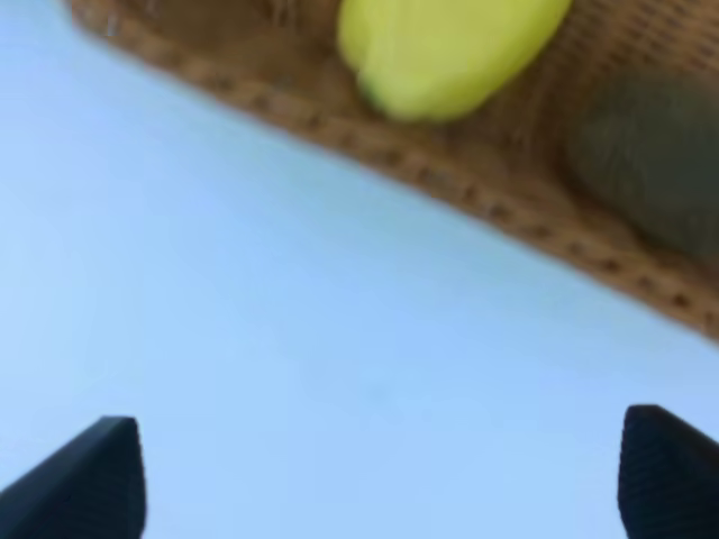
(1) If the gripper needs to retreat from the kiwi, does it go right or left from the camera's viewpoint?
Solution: left
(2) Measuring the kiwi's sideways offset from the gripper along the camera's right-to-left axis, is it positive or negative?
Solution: negative
